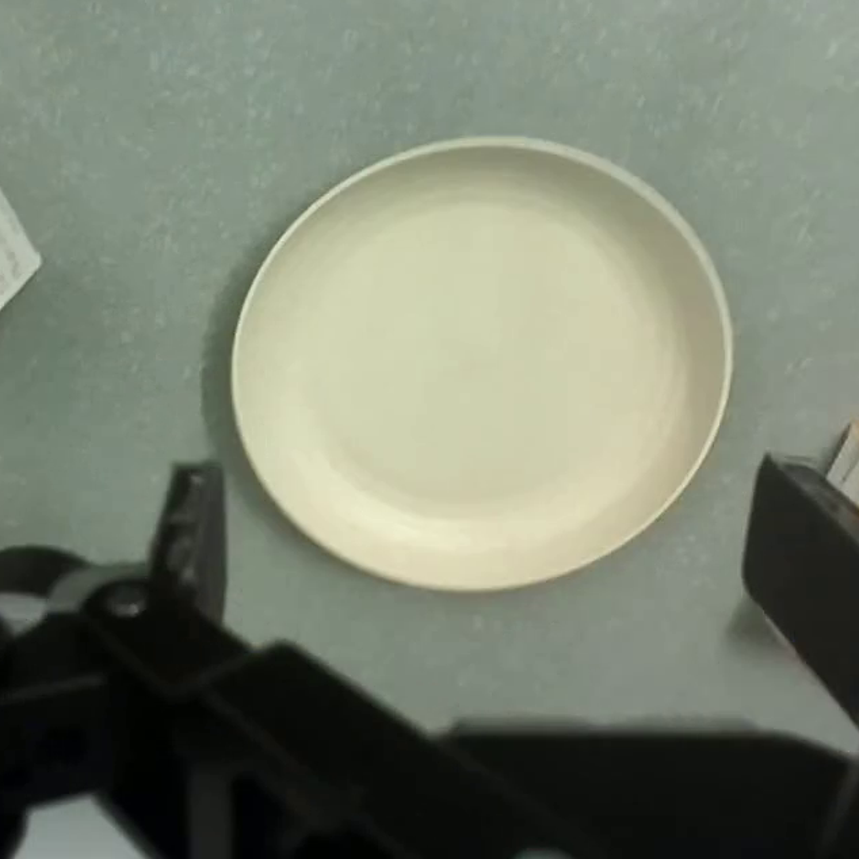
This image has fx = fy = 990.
Q1. Tell me the width of the plate in the real world. Use millimetres.
A1. About 258 mm

